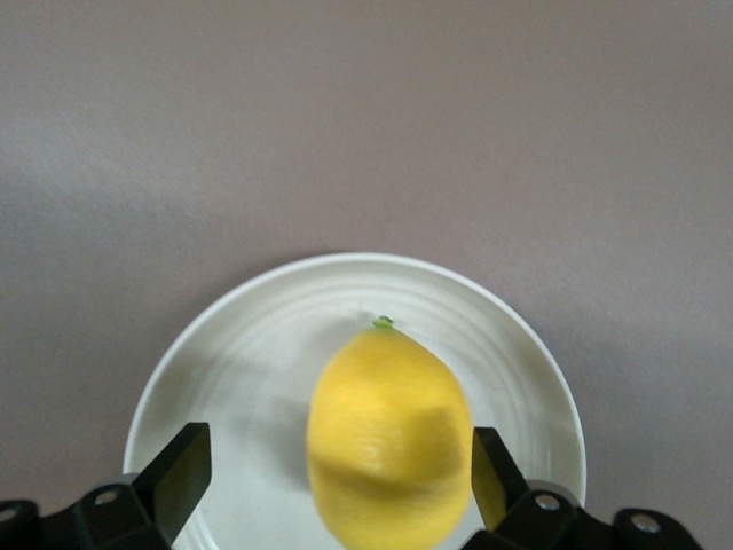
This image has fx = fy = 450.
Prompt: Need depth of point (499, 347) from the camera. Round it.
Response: 20 centimetres

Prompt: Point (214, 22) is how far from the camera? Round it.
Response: 20 centimetres

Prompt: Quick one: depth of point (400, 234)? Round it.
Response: 21 centimetres

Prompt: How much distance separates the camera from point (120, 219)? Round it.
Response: 20 centimetres

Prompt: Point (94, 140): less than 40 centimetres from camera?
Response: yes

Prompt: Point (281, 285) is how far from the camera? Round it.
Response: 19 centimetres

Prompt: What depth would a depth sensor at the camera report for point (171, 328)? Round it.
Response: 20 centimetres

